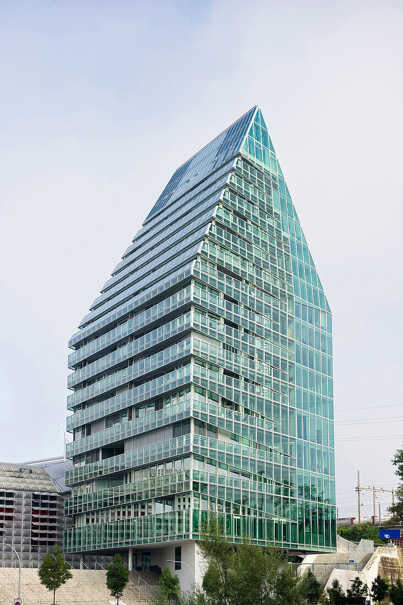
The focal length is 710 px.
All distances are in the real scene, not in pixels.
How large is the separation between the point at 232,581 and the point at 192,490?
108ft

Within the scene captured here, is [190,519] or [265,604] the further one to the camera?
[190,519]

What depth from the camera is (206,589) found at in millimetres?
45156

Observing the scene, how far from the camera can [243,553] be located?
4372 cm

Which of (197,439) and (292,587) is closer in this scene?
(292,587)

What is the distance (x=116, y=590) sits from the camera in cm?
7419

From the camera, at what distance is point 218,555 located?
2002 inches

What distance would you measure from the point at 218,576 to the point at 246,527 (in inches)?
1354

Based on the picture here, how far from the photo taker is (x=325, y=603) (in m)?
59.7

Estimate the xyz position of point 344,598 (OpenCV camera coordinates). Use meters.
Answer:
(14.49, 30.08, 71.94)

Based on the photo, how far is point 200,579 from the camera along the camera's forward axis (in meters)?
74.7

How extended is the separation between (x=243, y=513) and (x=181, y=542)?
7.50 metres

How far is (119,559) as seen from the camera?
7669 cm

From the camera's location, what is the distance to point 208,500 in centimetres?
7638

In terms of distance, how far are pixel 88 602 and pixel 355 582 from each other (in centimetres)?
2851

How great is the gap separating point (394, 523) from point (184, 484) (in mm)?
27042

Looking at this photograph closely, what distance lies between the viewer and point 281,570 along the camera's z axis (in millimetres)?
45750

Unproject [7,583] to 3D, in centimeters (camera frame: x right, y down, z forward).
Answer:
(-2049, 2974, 7488)

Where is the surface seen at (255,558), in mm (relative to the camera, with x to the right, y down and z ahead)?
(3232, 15429, 42688)

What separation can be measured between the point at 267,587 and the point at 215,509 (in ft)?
116

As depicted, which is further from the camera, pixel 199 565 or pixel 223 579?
pixel 199 565
